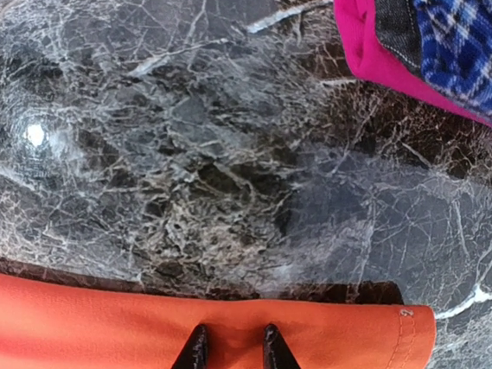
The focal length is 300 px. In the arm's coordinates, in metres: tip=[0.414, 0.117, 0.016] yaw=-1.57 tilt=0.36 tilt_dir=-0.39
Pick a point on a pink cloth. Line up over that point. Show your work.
Pink cloth: pixel (355, 30)
Where the gripper would land: (236, 336)
Offset right in the image: about 0.035 m
Offset up in the image: about 0.101 m
Image right, in the arm's axes = (cos(yaw), sin(yaw)) = (cos(-1.57), sin(-1.57)) = (0.001, -1.000)
Image up, in the arm's axes = (-sin(yaw), cos(yaw)) = (1.000, 0.001)
Move = offset right * image right + offset up * image up = 0.035 * (0.001, -1.000) + 0.101 * (1.000, 0.001) = (0.101, -0.035) m
Goal = tip + move = (0.414, 0.117) + (0.101, -0.035) = (0.515, 0.082) m
Length of the move = sqrt(0.101^2 + (-0.035)^2) = 0.107 m
Lined up already (within 0.02 m)? 0.107 >= 0.02, so no
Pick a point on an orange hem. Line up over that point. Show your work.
Orange hem: pixel (97, 333)
Where the gripper would land: (236, 336)
Offset right in the image: about -0.049 m
Offset up in the image: about 0.002 m
Image right, in the arm's axes = (cos(yaw), sin(yaw)) = (cos(-1.57), sin(-1.57)) = (0.001, -1.000)
Image up, in the arm's axes = (-sin(yaw), cos(yaw)) = (1.000, 0.001)
Move = offset right * image right + offset up * image up = -0.049 * (0.001, -1.000) + 0.002 * (1.000, 0.001) = (0.002, 0.049) m
Goal = tip + move = (0.414, 0.117) + (0.002, 0.049) = (0.416, 0.166) m
Length of the move = sqrt(0.002^2 + 0.049^2) = 0.049 m
Lined up already (within 0.02 m)? 0.049 >= 0.02, so no
